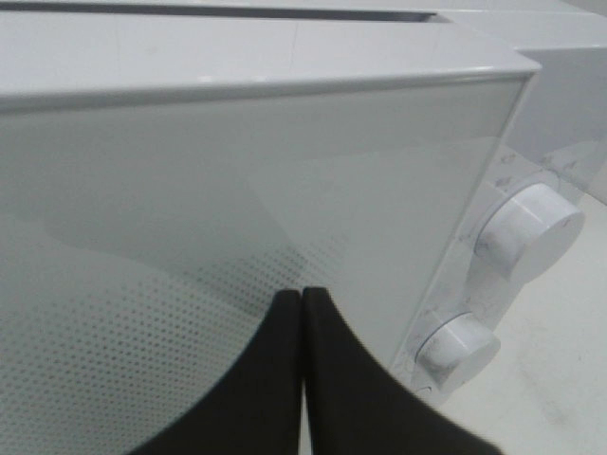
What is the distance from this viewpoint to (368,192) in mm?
118

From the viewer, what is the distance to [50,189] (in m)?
0.078

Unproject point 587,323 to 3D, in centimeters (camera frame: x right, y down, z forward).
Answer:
(24.3, 10.0, 40.2)

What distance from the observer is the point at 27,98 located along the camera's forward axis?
0.070m

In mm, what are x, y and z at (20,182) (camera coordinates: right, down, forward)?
(-45, -4, 75)

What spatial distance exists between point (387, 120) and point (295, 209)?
29mm

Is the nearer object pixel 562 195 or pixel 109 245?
pixel 109 245

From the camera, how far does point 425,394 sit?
0.252 metres

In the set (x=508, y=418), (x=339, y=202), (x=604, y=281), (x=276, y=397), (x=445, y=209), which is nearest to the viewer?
(x=276, y=397)

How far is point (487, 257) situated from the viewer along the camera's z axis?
6.96 inches

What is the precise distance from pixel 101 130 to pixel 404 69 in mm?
63

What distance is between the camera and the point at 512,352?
0.368 metres

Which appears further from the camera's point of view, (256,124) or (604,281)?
(604,281)

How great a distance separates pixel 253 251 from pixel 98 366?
0.043 metres

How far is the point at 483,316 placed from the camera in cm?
23.2

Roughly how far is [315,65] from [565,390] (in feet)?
1.169

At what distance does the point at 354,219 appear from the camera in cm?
12.1
